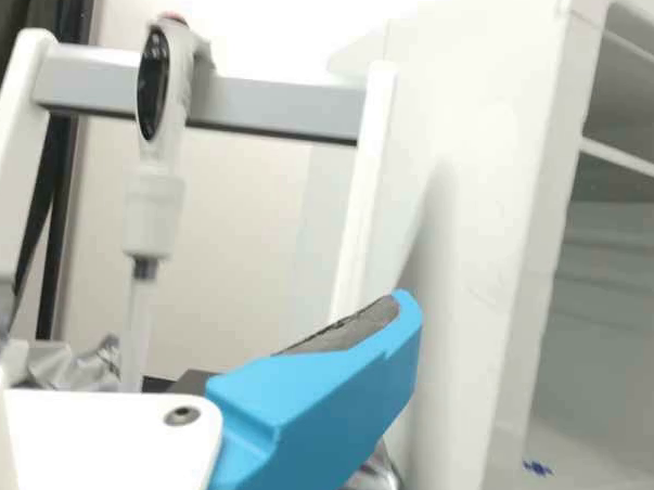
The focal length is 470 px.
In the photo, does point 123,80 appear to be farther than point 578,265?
No

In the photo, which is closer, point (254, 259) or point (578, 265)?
point (578, 265)

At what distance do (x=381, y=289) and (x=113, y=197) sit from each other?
1.056 m

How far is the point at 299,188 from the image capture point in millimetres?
1171

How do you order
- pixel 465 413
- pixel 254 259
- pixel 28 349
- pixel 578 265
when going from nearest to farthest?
pixel 465 413
pixel 28 349
pixel 578 265
pixel 254 259

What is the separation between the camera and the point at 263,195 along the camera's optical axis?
1179mm

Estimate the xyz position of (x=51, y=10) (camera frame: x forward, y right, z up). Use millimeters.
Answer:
(1186, -677, 579)

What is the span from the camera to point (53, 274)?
1283mm

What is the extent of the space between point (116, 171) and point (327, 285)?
0.966 metres

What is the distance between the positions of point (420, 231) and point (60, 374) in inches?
13.72

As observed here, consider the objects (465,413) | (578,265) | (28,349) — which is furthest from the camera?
(578,265)

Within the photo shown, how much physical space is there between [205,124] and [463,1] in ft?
0.722

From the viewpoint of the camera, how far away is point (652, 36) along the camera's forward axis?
0.341 meters

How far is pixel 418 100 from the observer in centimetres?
41.1

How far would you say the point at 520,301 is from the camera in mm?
287

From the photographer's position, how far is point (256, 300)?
1.194 metres

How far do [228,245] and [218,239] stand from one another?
0.099 ft

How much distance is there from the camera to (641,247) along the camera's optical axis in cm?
51.6

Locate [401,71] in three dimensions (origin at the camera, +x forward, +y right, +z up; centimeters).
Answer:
(44.3, 7.0, 16.3)

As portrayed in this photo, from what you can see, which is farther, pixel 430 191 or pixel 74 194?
pixel 74 194

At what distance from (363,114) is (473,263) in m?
0.129

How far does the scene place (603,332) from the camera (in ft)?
1.770

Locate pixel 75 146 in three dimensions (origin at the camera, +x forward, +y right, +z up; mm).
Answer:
(1278, -666, 261)
